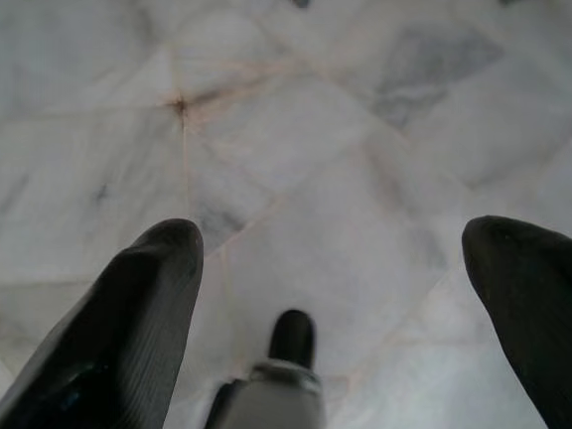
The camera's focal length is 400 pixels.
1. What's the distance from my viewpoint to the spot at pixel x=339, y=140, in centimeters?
around 71.0 cm
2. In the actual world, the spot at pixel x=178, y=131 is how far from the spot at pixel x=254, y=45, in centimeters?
around 23.2 cm
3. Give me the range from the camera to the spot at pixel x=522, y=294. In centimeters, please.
around 7.5 cm
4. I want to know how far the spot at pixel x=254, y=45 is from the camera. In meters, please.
around 0.789 m
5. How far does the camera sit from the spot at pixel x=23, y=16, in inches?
around 33.5 in
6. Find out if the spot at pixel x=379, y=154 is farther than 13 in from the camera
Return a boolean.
true
